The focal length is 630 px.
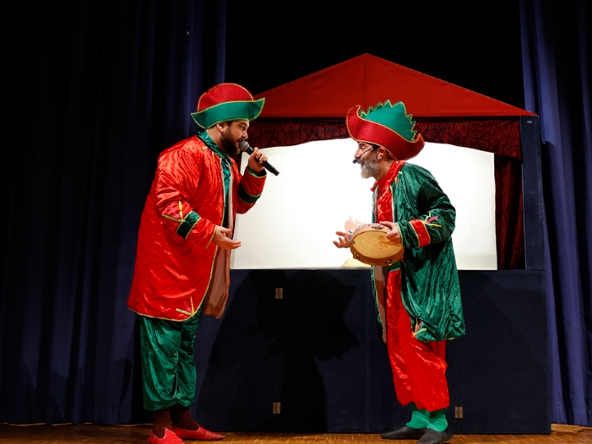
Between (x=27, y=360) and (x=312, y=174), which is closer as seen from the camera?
(x=27, y=360)

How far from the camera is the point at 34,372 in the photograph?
3.70m

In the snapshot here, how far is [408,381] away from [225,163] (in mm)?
1412

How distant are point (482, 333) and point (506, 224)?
0.76 meters

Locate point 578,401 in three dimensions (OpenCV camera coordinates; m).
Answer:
(1.67, 1.06, 3.70)

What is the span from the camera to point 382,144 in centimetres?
315

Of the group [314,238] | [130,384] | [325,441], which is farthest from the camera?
[314,238]

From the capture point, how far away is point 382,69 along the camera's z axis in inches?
149

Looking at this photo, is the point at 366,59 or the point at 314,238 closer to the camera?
the point at 366,59

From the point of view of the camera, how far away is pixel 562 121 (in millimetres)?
3993

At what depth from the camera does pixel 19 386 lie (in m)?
3.66

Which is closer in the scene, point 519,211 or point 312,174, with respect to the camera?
point 519,211

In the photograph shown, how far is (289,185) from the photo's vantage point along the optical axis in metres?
4.50

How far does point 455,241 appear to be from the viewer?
4.31m

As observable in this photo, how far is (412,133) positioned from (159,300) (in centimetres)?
149

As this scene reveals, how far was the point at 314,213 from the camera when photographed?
4.50 meters

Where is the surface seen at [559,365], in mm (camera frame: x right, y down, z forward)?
(1583, 865, 3764)

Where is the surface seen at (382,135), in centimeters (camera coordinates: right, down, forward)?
(44, -43, 315)

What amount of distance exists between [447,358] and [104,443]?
1.79m

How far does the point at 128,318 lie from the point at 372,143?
5.80 feet

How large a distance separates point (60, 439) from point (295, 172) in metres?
2.30

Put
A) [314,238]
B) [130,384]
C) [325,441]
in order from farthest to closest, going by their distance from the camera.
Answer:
[314,238], [130,384], [325,441]

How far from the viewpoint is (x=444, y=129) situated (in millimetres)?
3719
